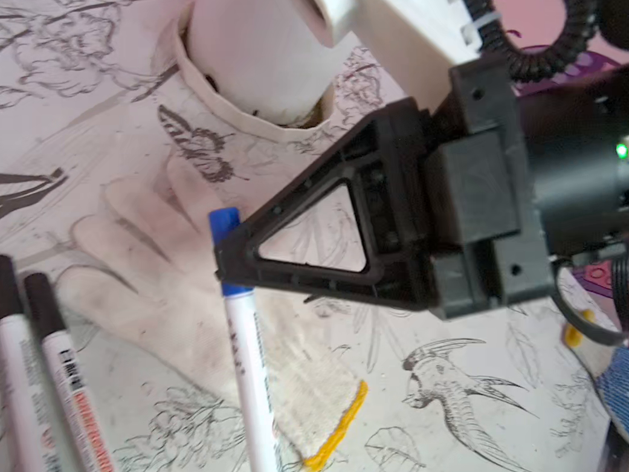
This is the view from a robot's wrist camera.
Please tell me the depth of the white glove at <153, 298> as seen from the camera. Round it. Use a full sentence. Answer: The white glove at <153, 298> sits 24 cm from the camera.
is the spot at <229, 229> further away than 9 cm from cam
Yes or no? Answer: yes
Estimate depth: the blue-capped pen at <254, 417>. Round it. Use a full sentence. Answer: Looking through the camera, the blue-capped pen at <254, 417> is about 15 cm away.
